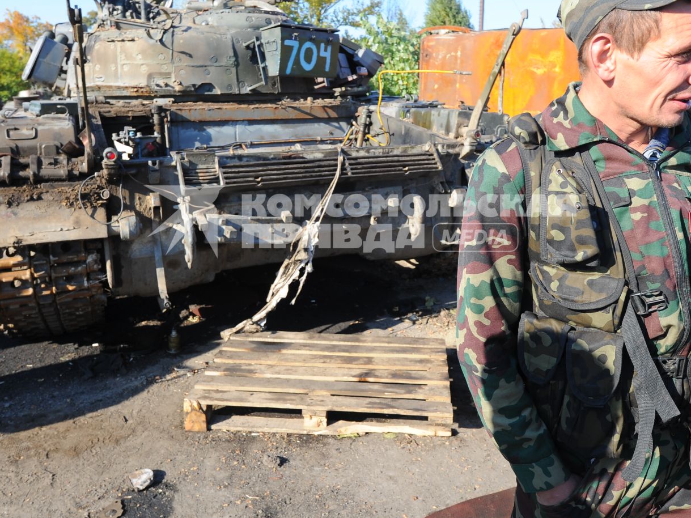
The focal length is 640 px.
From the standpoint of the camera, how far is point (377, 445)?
3.92 metres

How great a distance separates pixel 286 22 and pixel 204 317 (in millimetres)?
2954

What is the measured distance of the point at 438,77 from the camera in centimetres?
1223

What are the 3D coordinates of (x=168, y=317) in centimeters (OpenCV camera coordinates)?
(-161, 53, 590)

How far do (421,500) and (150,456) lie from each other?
1587mm

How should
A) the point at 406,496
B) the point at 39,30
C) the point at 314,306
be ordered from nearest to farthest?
the point at 406,496 < the point at 314,306 < the point at 39,30

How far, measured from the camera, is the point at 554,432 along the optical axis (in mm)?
1657

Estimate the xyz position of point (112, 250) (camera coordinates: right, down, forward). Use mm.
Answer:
(-1680, -68, 4674)

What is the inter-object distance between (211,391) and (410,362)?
1331 millimetres

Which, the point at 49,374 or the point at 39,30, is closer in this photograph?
the point at 49,374

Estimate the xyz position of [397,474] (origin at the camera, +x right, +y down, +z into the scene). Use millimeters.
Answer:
(288, 1187, 3614)

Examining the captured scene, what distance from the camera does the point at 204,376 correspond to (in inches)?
167

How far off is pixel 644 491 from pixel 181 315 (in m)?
4.70

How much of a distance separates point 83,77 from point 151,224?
3.66ft

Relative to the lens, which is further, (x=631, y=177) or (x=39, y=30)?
(x=39, y=30)

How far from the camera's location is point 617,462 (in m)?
1.66

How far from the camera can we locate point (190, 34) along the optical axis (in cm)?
606

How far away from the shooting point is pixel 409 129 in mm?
6110

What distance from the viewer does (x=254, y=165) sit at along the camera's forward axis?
4671 mm

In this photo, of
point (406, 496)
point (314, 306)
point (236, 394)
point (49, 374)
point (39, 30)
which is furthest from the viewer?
point (39, 30)

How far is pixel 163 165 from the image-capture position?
4.54m

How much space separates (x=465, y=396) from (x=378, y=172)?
1.80 meters

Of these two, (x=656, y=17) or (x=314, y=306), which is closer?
(x=656, y=17)
